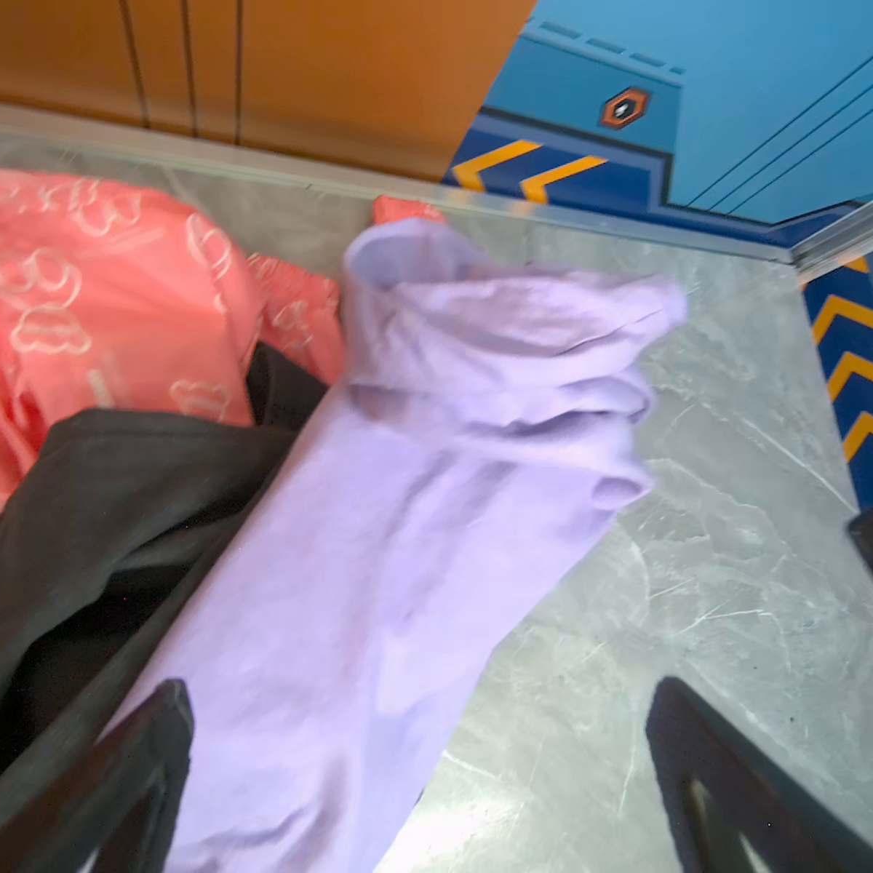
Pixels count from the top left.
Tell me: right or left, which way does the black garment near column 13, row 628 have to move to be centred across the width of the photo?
right
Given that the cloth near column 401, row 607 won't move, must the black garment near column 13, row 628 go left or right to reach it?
right
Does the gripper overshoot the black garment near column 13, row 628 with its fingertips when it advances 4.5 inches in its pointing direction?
yes
